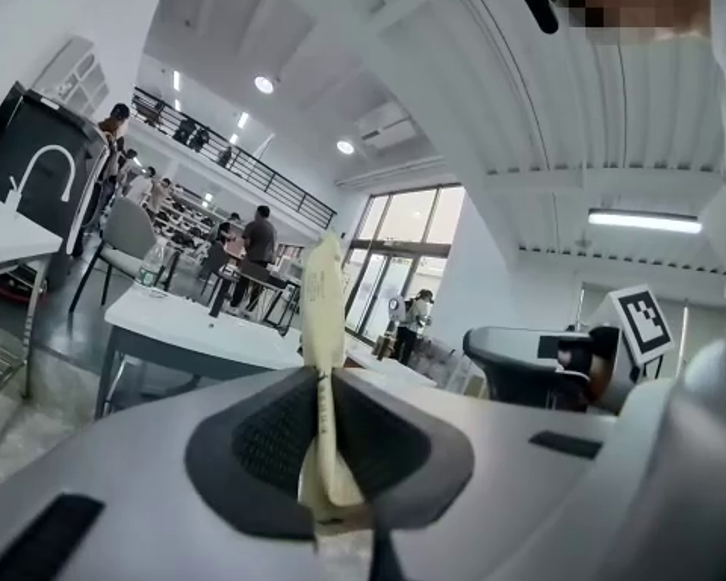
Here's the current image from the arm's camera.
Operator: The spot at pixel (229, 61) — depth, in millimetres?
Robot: Roughly 3168 mm.
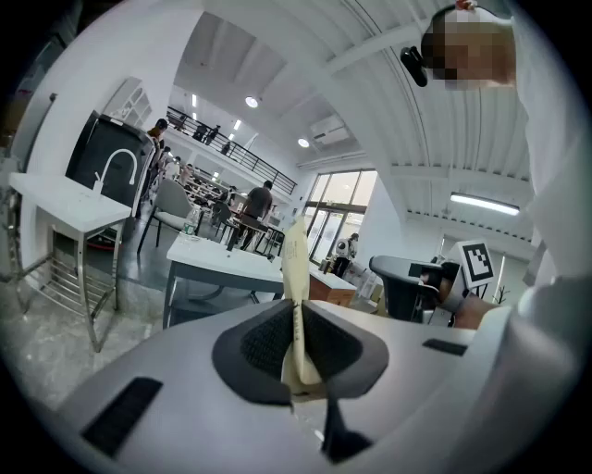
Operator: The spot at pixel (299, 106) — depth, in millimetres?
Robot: Roughly 4131 mm.
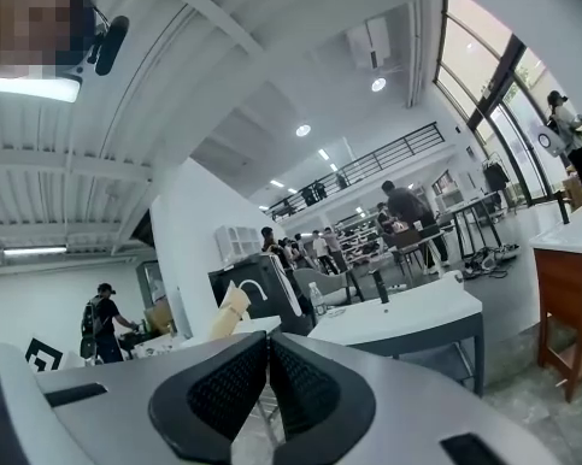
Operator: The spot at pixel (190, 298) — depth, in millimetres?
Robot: Roughly 1440 mm.
